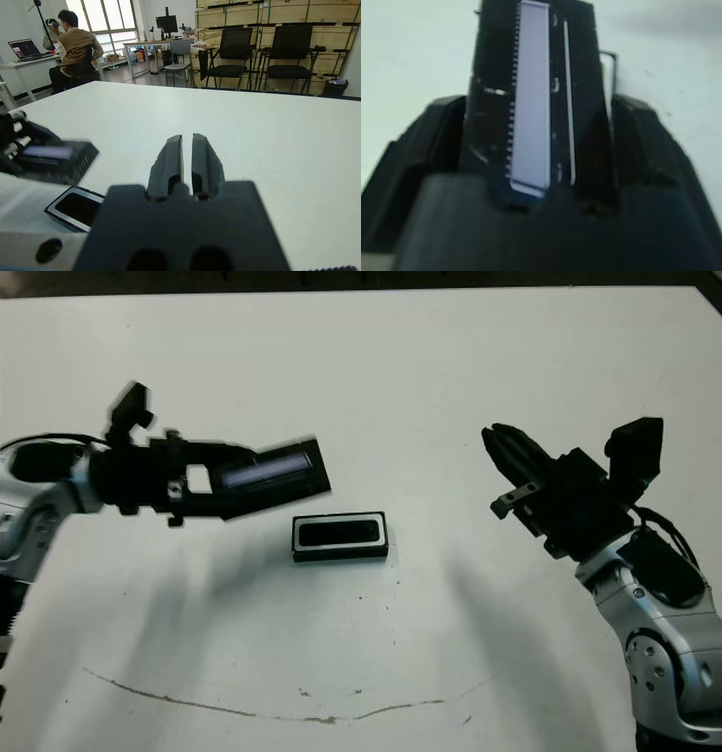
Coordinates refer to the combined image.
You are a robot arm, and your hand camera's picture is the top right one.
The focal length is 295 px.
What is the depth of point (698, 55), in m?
0.273
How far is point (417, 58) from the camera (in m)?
0.260
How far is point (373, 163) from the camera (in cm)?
20.0
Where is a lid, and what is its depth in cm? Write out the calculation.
Position in the image: (537, 86)
Edge pixels: (468, 91), (603, 91)
Size in the image = 603 - 468 = 135 px
True size ≈ 5.0 cm
Distance from the camera = focal length · true size / size in the image = 295 · 5.0 / 135 = 10.9 cm
